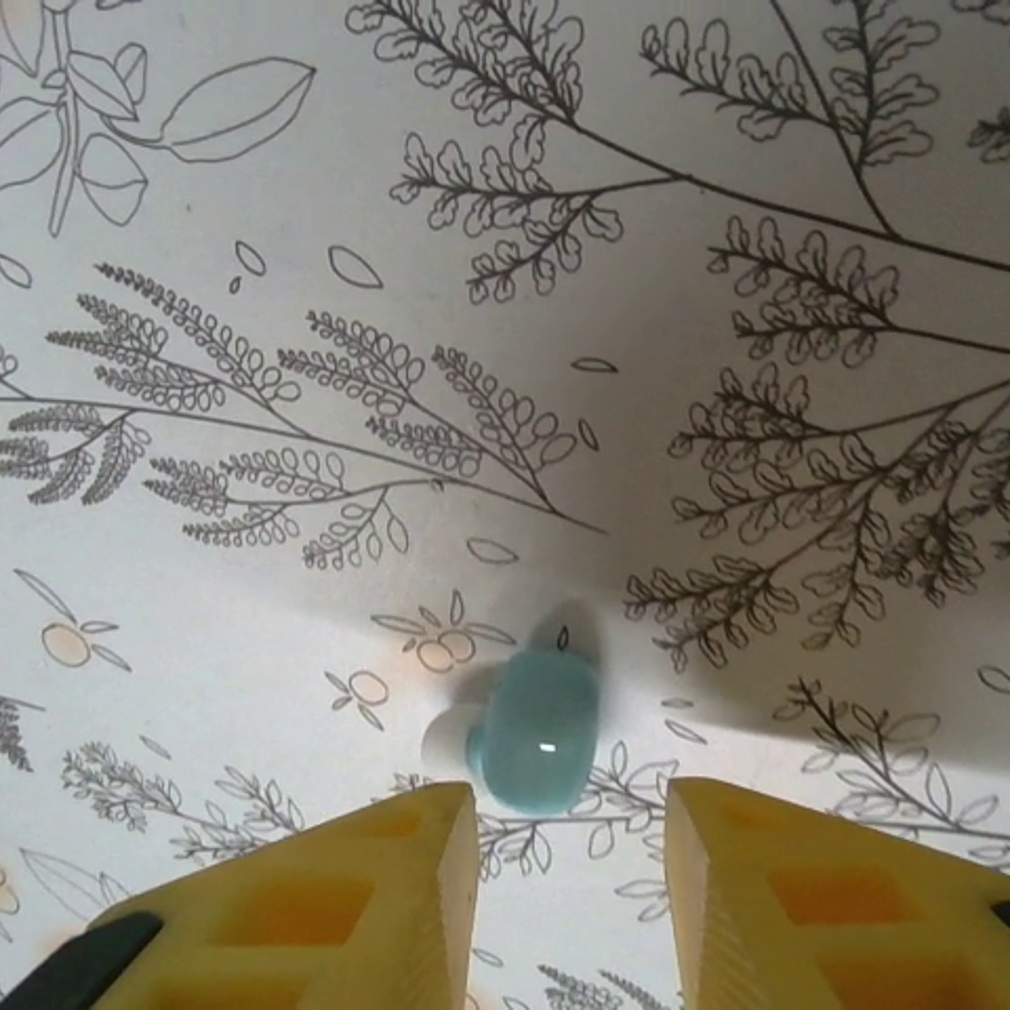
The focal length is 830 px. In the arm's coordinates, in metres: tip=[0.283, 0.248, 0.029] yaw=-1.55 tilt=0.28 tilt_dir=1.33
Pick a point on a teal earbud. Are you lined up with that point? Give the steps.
Teal earbud: pixel (539, 726)
Where the gripper would land: (586, 775)
Gap right in the image: about -0.005 m
Gap up in the image: about 0.007 m
Image right, in the arm's axes = (cos(yaw), sin(yaw)) = (cos(-1.55), sin(-1.55)) = (0.021, -1.000)
Image up, in the arm's axes = (-sin(yaw), cos(yaw)) = (1.000, 0.021)
Move = gap right * image right + gap up * image up = -0.005 * (0.021, -1.000) + 0.007 * (1.000, 0.021) = (0.007, 0.005) m
New position = tip + move = (0.283, 0.248) + (0.007, 0.005) = (0.290, 0.253) m
Length of the move = sqrt(0.007^2 + 0.005^2) = 0.009 m
Lined up (within 0.02 m)? 0.009 < 0.02, so yes
